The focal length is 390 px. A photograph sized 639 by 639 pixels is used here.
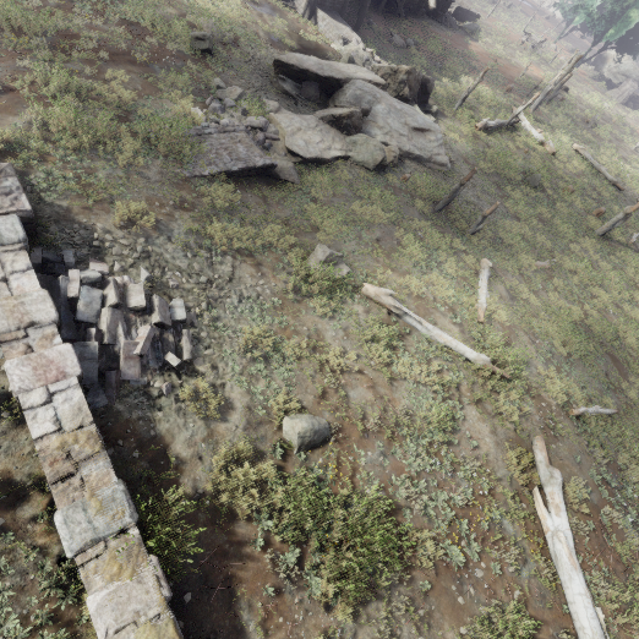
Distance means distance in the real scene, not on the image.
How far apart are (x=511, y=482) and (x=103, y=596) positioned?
858 cm

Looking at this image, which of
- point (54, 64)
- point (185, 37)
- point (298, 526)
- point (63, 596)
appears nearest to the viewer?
point (63, 596)

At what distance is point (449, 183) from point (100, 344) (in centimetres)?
1801

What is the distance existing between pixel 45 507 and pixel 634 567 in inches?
455

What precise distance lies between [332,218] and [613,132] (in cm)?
4482

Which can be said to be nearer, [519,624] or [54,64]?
[519,624]

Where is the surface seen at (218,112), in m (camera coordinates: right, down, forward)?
(-3.68, -7.55, 14.03)

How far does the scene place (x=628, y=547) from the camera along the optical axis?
891 cm

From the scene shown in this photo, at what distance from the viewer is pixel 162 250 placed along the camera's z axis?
30.6ft

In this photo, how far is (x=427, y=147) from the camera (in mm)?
19486

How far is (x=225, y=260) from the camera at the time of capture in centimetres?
1043

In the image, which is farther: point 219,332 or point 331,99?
point 331,99

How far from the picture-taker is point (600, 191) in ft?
94.3

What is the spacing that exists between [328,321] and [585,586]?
25.5 ft

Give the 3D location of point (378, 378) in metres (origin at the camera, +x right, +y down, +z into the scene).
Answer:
(1.51, 1.51, 10.07)

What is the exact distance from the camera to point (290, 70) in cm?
1850

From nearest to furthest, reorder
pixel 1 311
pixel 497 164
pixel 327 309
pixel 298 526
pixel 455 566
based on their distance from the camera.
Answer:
pixel 1 311 < pixel 298 526 < pixel 455 566 < pixel 327 309 < pixel 497 164

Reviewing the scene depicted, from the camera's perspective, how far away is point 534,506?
928 centimetres

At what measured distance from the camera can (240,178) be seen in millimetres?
12847

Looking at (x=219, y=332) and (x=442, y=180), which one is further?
(x=442, y=180)

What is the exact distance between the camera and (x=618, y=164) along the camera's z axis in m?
33.1

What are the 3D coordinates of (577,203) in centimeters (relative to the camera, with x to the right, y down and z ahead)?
(1670, -753, 2541)

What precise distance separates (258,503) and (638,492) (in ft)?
33.1
